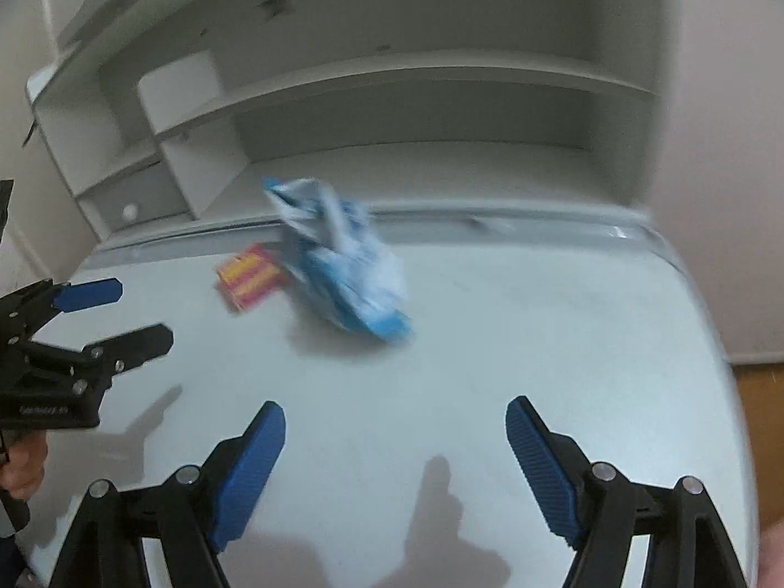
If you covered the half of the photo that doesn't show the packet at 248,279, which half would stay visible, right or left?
left
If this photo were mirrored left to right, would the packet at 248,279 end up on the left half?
no
